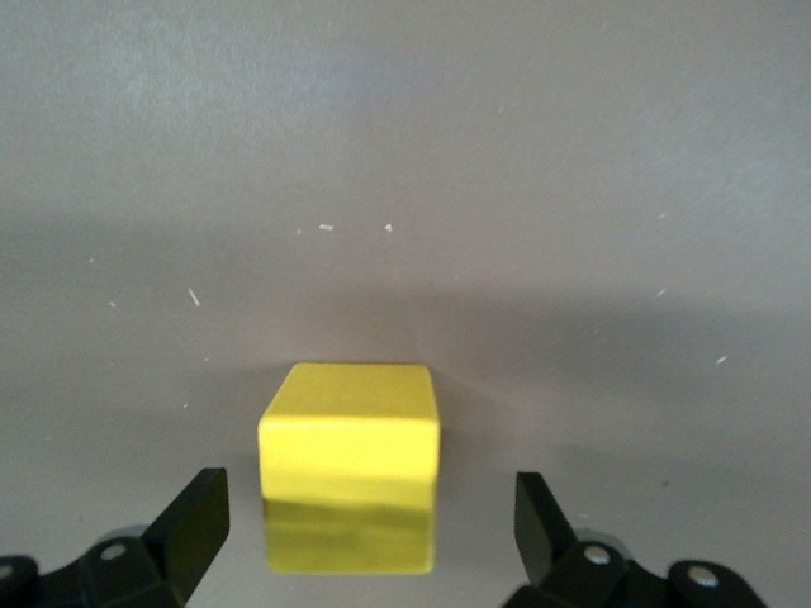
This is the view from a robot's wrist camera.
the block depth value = 134 millimetres
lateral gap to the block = 6 millimetres to the left
